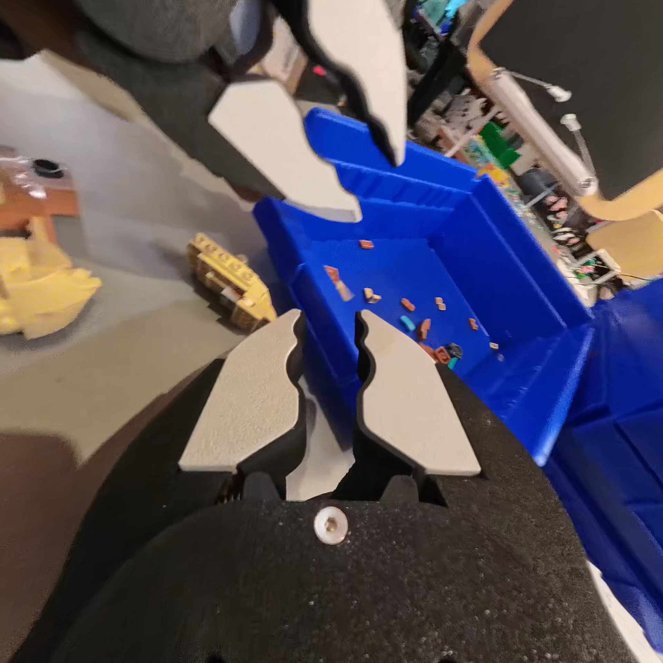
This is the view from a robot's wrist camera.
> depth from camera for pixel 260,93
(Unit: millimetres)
Approximately 97mm.
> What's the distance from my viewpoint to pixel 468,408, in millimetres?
Roughly 79mm.
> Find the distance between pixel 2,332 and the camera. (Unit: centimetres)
I'd say 11.6cm.
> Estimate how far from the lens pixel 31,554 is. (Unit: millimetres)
Looks like 102mm.
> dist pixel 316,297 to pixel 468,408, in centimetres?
11.4cm
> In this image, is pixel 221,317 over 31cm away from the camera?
no
